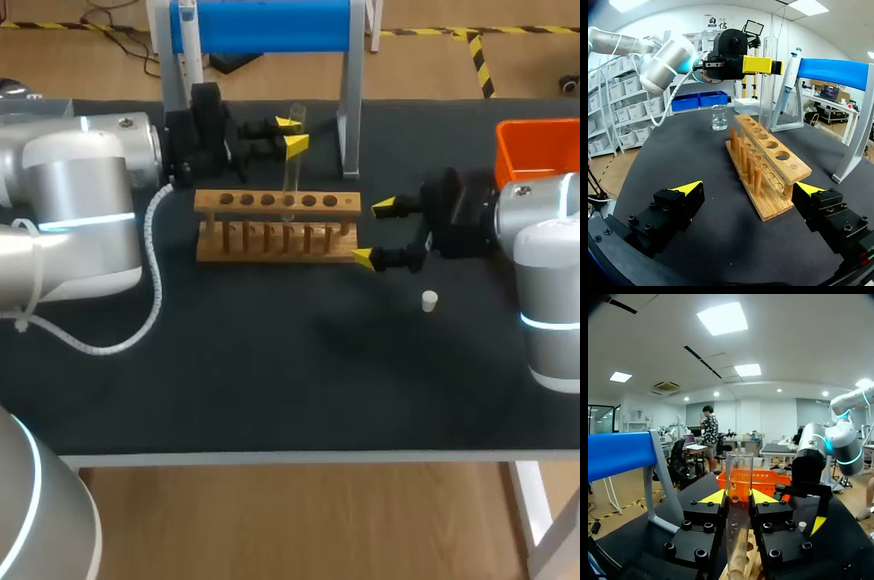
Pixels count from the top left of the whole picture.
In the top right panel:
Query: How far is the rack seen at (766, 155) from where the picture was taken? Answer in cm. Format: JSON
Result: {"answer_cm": 17.6}
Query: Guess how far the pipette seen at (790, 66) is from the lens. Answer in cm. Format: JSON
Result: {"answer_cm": 29.2}
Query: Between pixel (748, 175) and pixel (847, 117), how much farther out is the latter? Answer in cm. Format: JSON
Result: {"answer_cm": 232.6}
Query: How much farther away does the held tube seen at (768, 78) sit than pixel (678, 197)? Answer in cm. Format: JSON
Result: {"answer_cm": 9.2}
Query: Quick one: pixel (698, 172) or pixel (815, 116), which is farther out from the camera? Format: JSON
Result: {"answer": "pixel (815, 116)"}
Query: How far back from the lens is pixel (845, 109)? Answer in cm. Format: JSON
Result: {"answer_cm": 108.9}
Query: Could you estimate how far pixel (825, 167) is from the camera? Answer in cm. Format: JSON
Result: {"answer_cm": 23.8}
